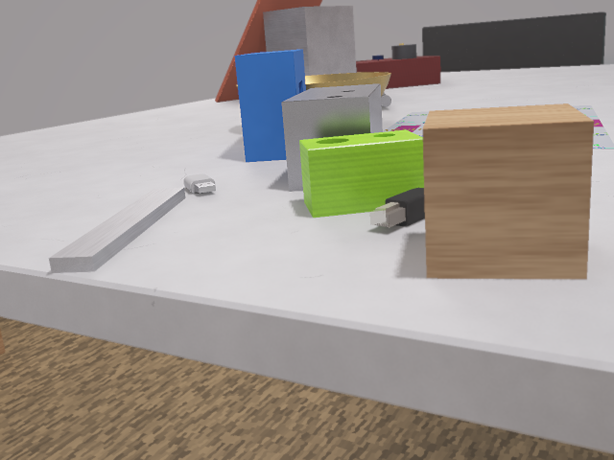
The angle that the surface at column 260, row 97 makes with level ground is 90 degrees.
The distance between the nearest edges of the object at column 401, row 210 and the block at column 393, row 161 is 0.9 centimeters.
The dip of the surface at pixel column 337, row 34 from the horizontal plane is 90 degrees.
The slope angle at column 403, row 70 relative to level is 90 degrees.
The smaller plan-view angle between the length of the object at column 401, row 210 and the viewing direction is 43 degrees.
